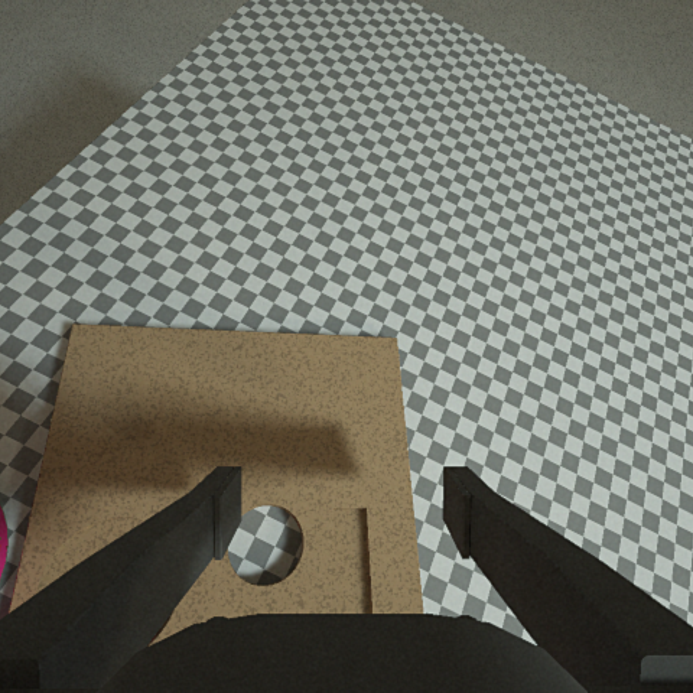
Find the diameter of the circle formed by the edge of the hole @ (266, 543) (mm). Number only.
31
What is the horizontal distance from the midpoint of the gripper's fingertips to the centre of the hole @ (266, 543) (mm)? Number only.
30
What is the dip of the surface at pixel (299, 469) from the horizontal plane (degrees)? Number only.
0
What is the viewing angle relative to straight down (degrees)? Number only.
27
